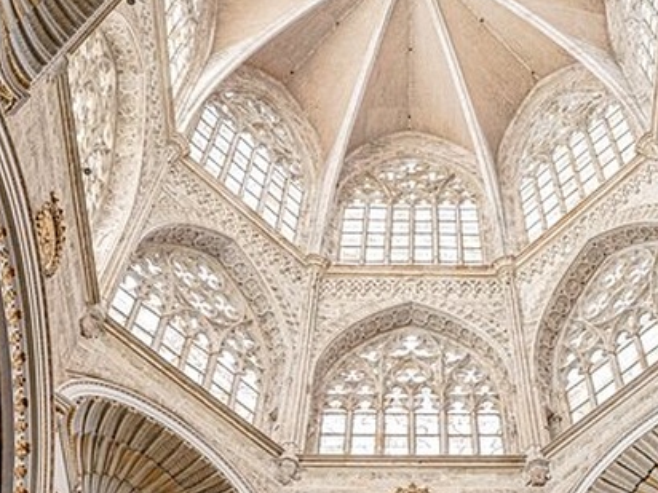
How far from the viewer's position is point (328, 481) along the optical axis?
681 inches

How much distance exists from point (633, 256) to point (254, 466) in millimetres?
6993

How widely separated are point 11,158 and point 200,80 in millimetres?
9216

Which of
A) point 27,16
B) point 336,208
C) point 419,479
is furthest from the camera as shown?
point 336,208

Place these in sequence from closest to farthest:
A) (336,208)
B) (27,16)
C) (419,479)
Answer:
(27,16), (419,479), (336,208)

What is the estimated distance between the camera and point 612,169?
69.1 ft

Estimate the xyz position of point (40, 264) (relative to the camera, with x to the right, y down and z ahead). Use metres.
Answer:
(-3.23, 0.19, 14.16)

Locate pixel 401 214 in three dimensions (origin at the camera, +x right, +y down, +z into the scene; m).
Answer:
(1.39, -0.61, 23.53)

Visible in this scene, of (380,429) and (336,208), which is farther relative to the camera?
(336,208)

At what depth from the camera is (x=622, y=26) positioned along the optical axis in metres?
22.3

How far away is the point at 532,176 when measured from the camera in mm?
23251

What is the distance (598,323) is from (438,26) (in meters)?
8.41

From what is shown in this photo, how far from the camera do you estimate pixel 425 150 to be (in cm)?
2528

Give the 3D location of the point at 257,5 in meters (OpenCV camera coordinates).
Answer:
(-1.39, -4.74, 24.37)

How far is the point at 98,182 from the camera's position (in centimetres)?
1755

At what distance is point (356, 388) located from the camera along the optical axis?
774 inches

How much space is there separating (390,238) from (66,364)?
8.71 meters

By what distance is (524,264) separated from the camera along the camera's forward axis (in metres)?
21.0

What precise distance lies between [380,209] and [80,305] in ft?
28.5

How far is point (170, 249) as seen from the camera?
19.9 metres

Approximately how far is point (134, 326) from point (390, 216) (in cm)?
693

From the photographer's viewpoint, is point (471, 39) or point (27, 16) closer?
point (27, 16)

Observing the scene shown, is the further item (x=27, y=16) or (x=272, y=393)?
(x=272, y=393)
